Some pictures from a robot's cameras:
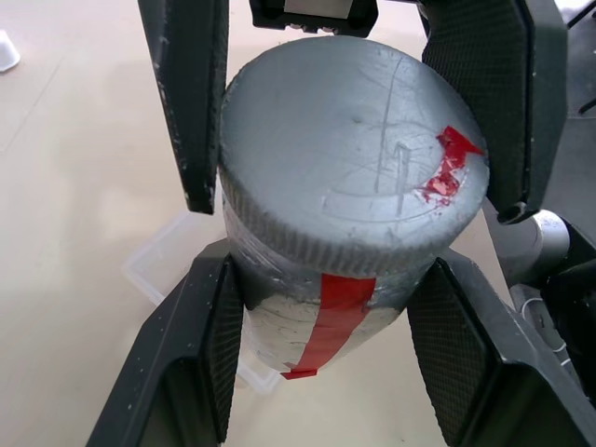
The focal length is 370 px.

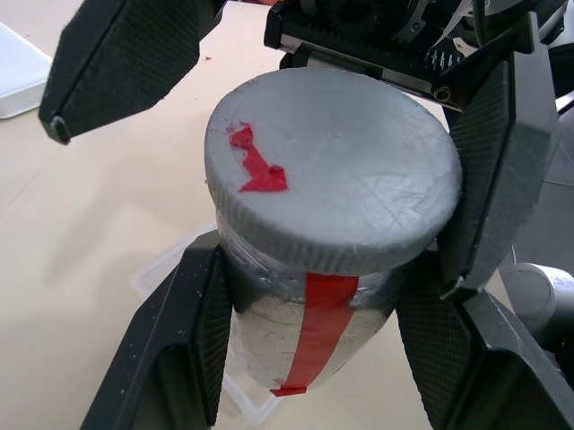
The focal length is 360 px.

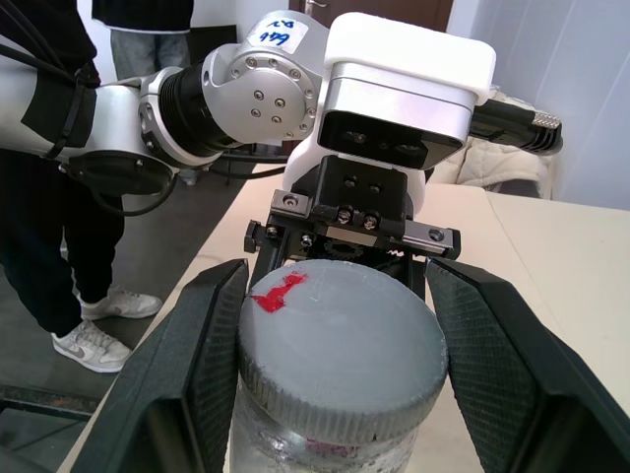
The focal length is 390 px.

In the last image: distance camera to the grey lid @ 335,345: 80 mm
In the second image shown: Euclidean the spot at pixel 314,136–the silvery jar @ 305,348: 50 mm
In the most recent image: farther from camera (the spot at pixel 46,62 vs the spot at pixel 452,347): the spot at pixel 46,62
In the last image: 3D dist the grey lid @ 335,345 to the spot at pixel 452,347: 28 mm
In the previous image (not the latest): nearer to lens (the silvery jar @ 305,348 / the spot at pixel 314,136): the spot at pixel 314,136
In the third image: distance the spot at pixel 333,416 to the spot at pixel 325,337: 17 mm
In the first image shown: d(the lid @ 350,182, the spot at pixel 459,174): 18 mm
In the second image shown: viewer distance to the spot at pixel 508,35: 79 mm
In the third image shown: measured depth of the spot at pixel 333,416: 69 mm
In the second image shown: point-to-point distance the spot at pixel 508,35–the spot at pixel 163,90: 79 mm
